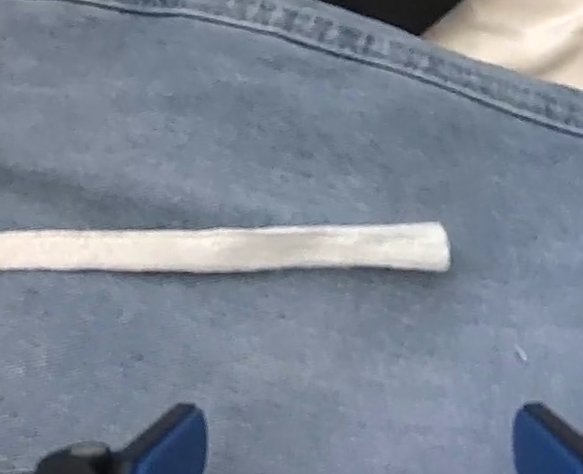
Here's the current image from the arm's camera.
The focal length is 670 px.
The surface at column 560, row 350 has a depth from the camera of 0.198 metres.
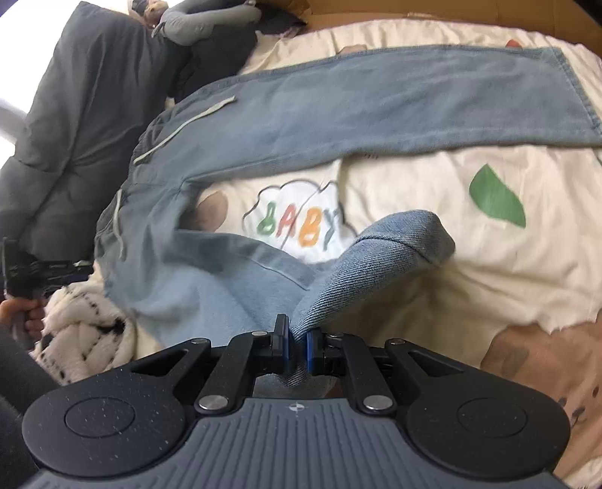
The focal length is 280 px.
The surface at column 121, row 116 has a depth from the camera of 0.516 metres.
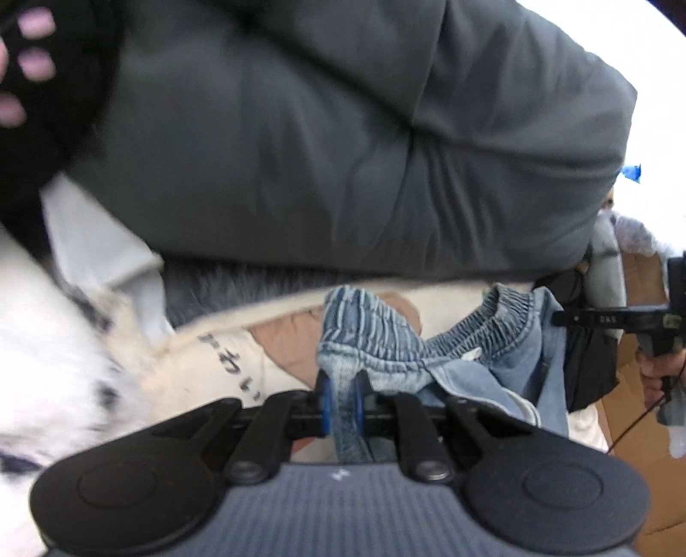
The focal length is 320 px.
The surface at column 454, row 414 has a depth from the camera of 0.083 metres.
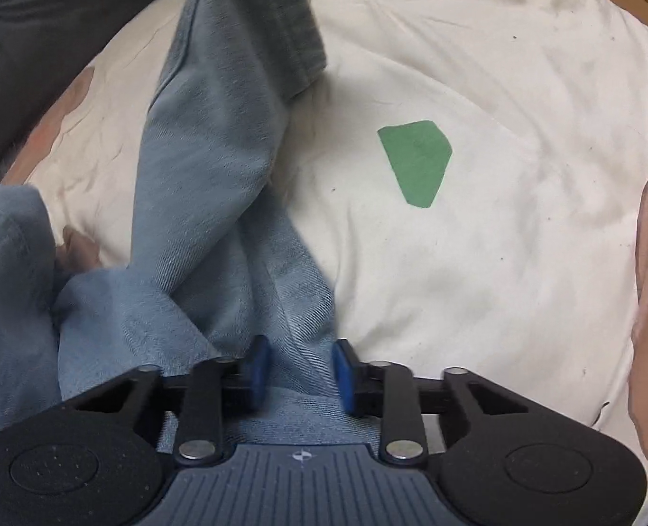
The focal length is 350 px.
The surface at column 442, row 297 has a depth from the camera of 0.153 metres.
